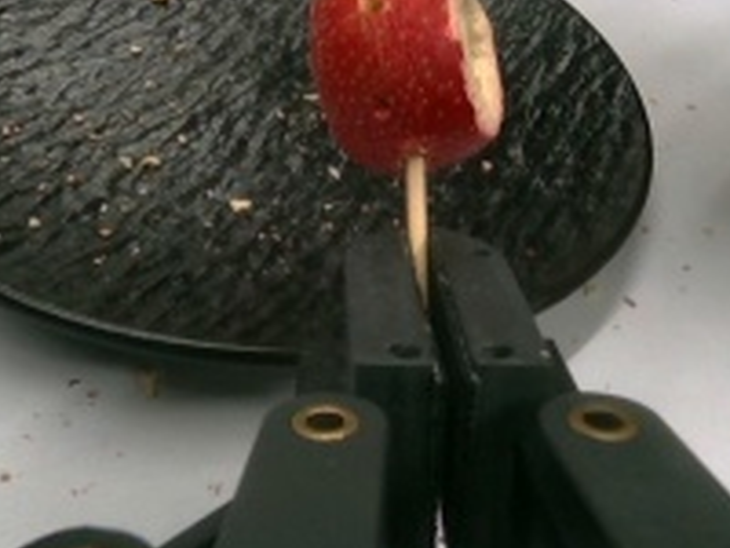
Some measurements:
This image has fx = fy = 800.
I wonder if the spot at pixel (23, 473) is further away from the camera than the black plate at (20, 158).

No.

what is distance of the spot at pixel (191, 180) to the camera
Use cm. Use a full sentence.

Measured from the camera, the spot at pixel (191, 180) is 18.4 centimetres away.

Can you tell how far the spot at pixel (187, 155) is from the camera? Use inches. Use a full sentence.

The z-distance from the camera to the spot at pixel (187, 155) is 7.5 inches.

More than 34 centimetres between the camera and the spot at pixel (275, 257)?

No.

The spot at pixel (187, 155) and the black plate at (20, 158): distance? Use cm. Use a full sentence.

Between the spot at pixel (187, 155) and the black plate at (20, 158), the distance is 3.8 centimetres.

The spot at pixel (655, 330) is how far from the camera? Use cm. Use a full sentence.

Measured from the camera, the spot at pixel (655, 330) is 19.2 centimetres away.

